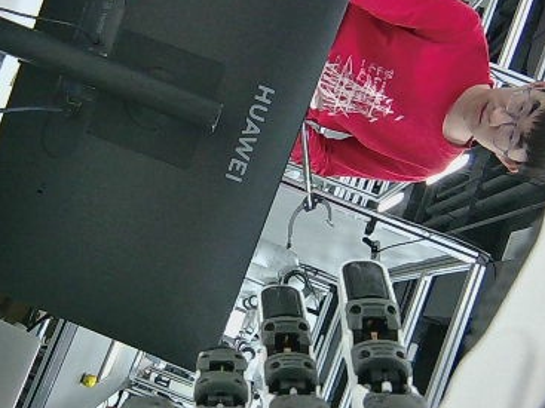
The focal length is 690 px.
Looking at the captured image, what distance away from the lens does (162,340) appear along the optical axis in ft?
2.45

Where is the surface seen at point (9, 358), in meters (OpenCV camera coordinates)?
(-0.316, 0.186, 0.806)

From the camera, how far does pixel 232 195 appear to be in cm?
74.0

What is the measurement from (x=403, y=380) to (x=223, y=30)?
0.60 meters

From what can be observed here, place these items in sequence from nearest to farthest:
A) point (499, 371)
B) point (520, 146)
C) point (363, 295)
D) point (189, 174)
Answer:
point (499, 371), point (363, 295), point (189, 174), point (520, 146)

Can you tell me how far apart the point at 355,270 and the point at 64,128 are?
1.854 ft

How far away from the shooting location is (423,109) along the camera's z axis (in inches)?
63.45

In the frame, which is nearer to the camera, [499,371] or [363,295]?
[499,371]

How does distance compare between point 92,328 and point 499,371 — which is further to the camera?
point 92,328

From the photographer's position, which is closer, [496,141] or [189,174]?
[189,174]

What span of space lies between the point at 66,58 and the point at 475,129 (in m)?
1.12

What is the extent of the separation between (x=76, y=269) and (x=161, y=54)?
0.25 metres

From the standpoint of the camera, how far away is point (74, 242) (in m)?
0.75

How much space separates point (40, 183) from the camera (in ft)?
2.46

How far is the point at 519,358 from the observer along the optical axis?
0.315 ft

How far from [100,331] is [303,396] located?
57.1 cm

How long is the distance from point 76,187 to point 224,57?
0.21 meters

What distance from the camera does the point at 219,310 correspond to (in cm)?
74.5

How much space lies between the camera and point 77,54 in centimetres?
66.0

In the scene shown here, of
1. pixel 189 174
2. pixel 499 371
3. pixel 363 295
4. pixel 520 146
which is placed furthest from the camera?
pixel 520 146

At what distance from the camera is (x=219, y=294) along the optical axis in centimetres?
74.4

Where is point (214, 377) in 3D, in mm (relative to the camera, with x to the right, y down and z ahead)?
(-19, 58, 228)

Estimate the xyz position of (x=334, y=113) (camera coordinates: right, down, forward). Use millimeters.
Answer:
(147, -215, 1660)
